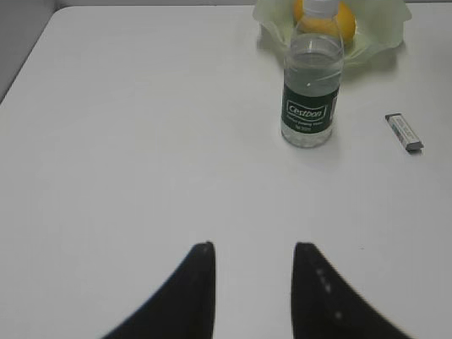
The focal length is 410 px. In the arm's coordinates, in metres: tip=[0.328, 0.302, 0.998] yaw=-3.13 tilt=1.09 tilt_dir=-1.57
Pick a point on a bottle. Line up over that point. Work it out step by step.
Bottle: pixel (313, 76)
Going straight down, the gripper lands: below the image
Offset right in the image ~ 0.066 m
Offset up in the image ~ 0.275 m
Image right, in the arm's axes = (cos(yaw), sin(yaw)) = (cos(-3.13), sin(-3.13)) = (-1.000, -0.012)
Image up, in the arm's axes = (-sin(yaw), cos(yaw)) = (0.012, -1.000)
Move = offset right * image right + offset up * image up = 0.066 * (-1.000, -0.012) + 0.275 * (0.012, -1.000) = (-0.063, -0.276) m
New position = tip + move = (0.328, 0.302) + (-0.063, -0.276) = (0.265, 0.026) m
Length of the move = sqrt((-0.063)**2 + (-0.276)**2) = 0.283 m
Lined up to begin with (within 0.02 m)? 0.283 >= 0.02, so no
